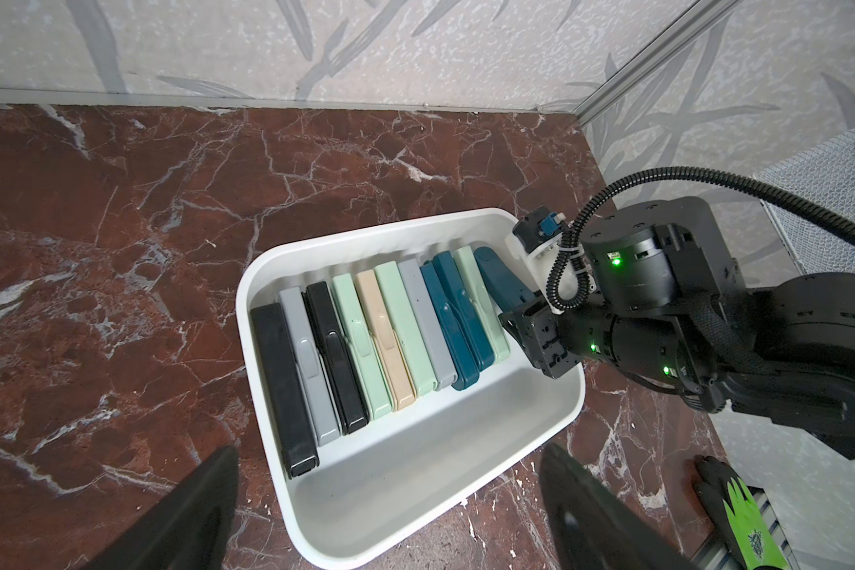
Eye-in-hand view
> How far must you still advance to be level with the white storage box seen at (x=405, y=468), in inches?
6.1
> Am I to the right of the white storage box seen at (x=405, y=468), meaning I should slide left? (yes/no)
No
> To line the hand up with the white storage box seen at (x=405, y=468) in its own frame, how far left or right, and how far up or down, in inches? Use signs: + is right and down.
[0.7, 9.0]
